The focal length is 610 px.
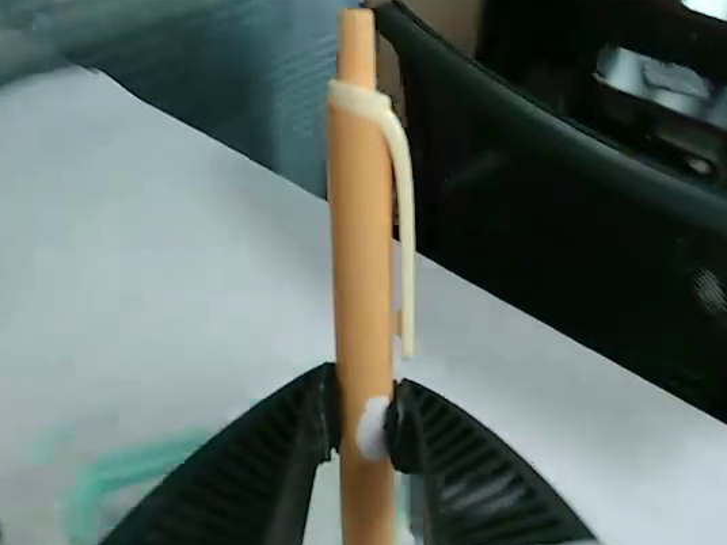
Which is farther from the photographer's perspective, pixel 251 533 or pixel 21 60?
pixel 21 60

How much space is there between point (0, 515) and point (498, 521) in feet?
1.282

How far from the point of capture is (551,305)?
65.1 cm

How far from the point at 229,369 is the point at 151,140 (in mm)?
311

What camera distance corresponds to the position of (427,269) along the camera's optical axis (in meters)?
0.562

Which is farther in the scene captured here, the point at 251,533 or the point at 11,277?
the point at 11,277

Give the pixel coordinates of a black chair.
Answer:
(598, 195)

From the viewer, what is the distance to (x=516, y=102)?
477 mm

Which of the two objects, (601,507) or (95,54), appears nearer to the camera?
(601,507)

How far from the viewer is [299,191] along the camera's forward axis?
621 millimetres

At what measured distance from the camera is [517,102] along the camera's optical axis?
0.477 meters

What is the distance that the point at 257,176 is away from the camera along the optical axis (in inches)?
24.92

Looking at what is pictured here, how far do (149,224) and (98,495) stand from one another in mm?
262

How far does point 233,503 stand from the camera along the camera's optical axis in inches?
3.56

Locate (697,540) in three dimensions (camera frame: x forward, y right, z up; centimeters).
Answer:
(40.5, 22.9, -18.4)

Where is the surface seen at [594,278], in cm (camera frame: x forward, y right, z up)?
(58.4, 22.4, -0.6)

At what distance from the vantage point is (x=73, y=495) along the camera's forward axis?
38.7 cm

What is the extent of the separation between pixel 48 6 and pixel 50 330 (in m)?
0.484

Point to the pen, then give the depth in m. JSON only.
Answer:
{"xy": [362, 237], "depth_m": 0.122}
